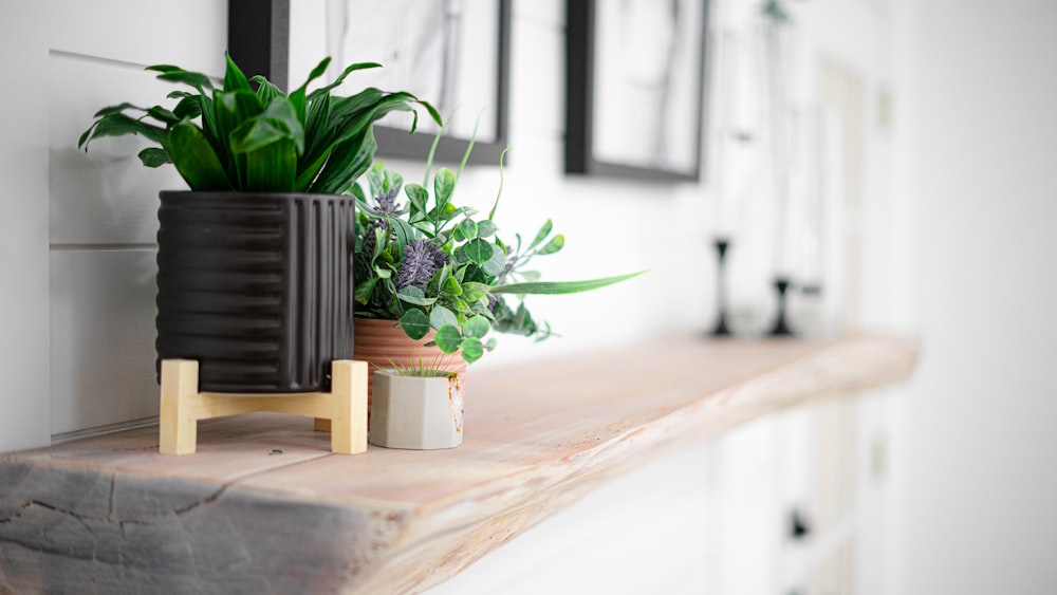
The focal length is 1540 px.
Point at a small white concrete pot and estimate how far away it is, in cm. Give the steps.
Pixel: (416, 411)
Opposite edges: (371, 409), (462, 413)
Apparent size = sqrt((462 - 371)**2 + (413 - 409)**2) = 91 px
True size ~ 6.7 cm
Distance = focal length * true size / apparent size = 1540 * 6.7 / 91 = 113.4 cm
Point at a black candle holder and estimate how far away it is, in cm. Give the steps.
Pixel: (721, 289)
Opposite edges: (721, 238), (721, 336)
Apparent size = 336 - 238 = 98 px
True size ~ 14.1 cm
Distance = focal length * true size / apparent size = 1540 * 14.1 / 98 = 221.6 cm
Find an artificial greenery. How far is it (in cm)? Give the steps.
Pixel: (258, 132)
Opposite edges: (87, 132), (439, 123)
Apparent size = sqrt((439 - 87)**2 + (132 - 123)**2) = 352 px
True size ~ 25.0 cm
Distance = focal length * true size / apparent size = 1540 * 25.0 / 352 = 109.4 cm
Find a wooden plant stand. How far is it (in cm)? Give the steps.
Pixel: (233, 404)
Opposite edges: (161, 406), (366, 406)
Apparent size = 366 - 161 = 205 px
True size ~ 14.6 cm
Distance = focal length * true size / apparent size = 1540 * 14.6 / 205 = 109.7 cm
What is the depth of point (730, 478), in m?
2.323
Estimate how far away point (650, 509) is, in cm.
201.6
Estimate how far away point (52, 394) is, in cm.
112.5
